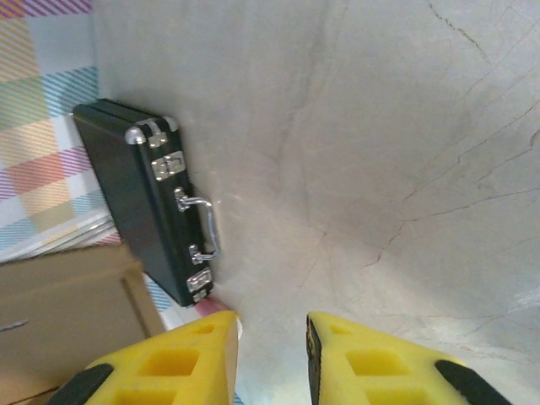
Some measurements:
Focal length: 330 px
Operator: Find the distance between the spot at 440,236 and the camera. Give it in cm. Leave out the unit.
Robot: 22.5
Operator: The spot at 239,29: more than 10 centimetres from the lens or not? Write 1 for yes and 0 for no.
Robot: 1
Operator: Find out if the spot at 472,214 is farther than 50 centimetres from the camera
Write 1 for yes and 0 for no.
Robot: 0
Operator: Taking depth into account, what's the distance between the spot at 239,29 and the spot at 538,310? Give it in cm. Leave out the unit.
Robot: 29.0
